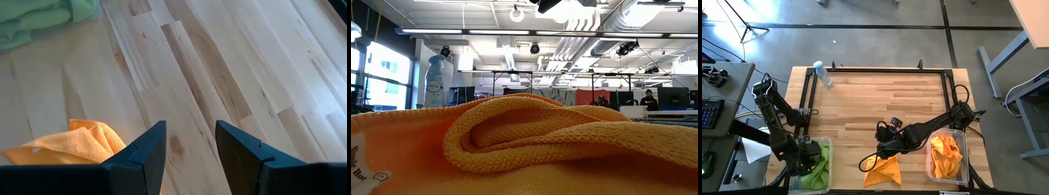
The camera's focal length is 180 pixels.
Which way and how far, horizontally and vertically, to line the fingers up with the towel at (76, 143)? I need it in cm.
15.0 cm left; 8.8 cm down.
Does the TCP fall short of the towel at (76, 143) after 4.5 cm along its heading? Write 1 for yes and 0 for no.
1
